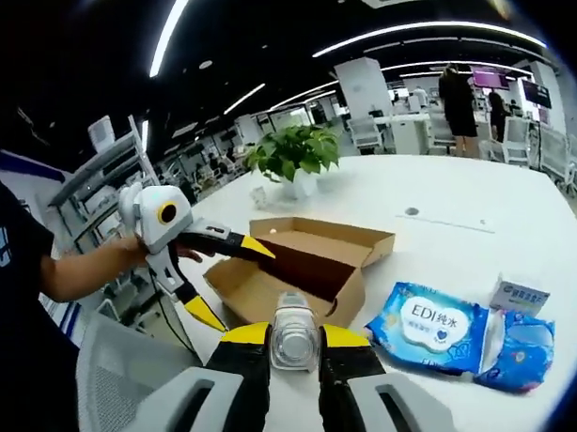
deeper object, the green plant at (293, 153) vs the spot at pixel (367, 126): the spot at pixel (367, 126)
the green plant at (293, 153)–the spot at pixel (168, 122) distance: 516 centimetres
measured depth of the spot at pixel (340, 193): 73 centimetres
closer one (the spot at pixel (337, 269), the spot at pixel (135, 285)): the spot at pixel (337, 269)
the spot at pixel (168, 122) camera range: 410 centimetres
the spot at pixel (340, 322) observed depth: 25 centimetres
